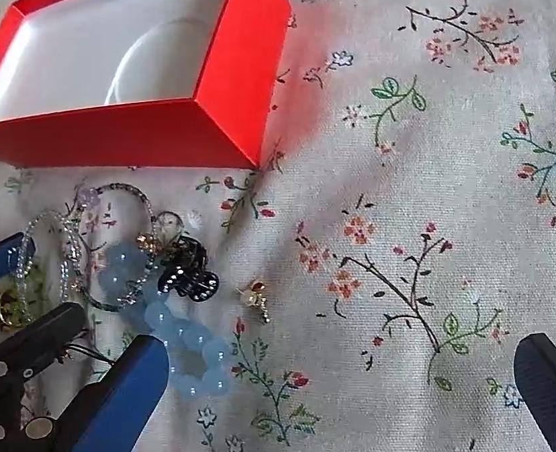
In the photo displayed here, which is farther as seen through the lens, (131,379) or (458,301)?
(458,301)

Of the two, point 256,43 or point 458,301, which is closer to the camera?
point 458,301

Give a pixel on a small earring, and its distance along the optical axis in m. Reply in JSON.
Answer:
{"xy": [258, 296], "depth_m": 0.161}

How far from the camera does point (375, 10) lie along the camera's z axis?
0.170 metres

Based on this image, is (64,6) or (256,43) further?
(64,6)

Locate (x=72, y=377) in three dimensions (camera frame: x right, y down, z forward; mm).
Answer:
(-107, 75, 181)

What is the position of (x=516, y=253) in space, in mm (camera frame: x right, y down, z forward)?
(84, 10, 130)

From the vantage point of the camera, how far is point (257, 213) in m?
0.165

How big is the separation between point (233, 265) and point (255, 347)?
0.034 meters

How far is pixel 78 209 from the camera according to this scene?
0.200 metres

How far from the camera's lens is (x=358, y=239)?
0.149 metres

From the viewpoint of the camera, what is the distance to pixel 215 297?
0.555ft

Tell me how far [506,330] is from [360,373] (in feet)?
0.179

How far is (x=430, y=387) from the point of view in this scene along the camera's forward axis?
0.427 feet

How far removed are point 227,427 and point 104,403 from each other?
0.089 metres

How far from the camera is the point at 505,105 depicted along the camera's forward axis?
0.461 feet

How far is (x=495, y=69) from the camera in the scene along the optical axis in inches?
5.72

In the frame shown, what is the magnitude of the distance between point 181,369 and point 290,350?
4.8 centimetres
